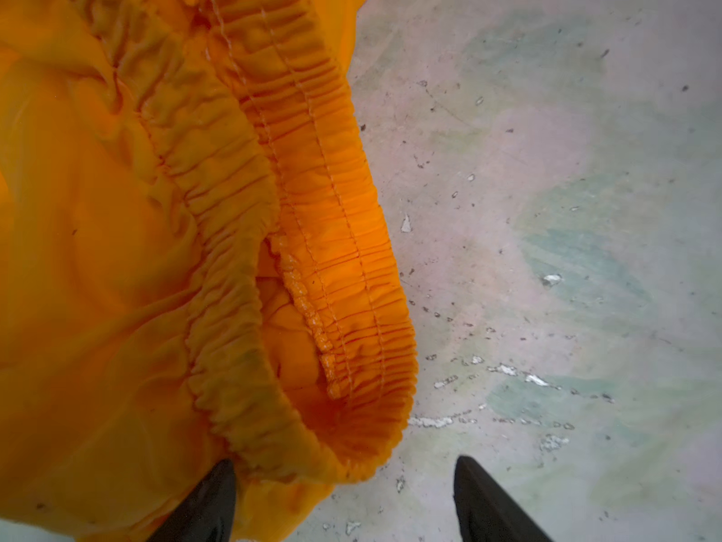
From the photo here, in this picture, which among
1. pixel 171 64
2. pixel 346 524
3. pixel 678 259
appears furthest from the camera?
pixel 346 524

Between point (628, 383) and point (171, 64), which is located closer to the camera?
point (171, 64)

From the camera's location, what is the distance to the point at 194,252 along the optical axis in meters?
0.11

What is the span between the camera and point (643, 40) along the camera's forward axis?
0.12m

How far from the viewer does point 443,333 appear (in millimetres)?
142

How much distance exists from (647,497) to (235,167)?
208 millimetres

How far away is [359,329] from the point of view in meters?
0.12

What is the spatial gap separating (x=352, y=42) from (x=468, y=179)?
0.07 metres

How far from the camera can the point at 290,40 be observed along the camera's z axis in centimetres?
10.4

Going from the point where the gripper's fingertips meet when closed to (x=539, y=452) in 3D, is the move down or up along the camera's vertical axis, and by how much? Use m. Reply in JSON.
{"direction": "down", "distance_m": 0.020}

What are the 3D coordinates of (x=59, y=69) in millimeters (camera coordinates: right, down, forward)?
(-115, -71, 115)

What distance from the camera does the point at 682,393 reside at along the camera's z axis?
0.417 feet

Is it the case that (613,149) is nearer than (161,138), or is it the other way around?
(161,138)

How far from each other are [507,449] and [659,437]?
59 mm

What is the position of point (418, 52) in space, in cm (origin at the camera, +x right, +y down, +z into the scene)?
(2.4, -8.6, 13.8)

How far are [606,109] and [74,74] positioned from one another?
0.669 feet

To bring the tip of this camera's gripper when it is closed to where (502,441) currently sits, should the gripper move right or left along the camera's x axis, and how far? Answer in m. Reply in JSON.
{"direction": "right", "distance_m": 0.072}

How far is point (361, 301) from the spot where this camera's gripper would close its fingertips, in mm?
57

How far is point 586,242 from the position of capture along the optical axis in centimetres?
13.1

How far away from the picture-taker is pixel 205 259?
4.12 inches

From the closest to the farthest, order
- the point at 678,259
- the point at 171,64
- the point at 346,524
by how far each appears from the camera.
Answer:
the point at 171,64 < the point at 678,259 < the point at 346,524

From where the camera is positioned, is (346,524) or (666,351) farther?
(346,524)

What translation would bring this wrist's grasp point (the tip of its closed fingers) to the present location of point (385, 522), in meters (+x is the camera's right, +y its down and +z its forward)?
(0.019, 0.066, 0.062)

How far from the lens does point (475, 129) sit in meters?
0.14

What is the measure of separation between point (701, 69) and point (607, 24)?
3.6 cm

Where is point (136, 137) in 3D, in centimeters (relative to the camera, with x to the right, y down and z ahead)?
(-8.1, -4.4, 10.8)

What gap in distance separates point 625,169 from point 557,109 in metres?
0.03
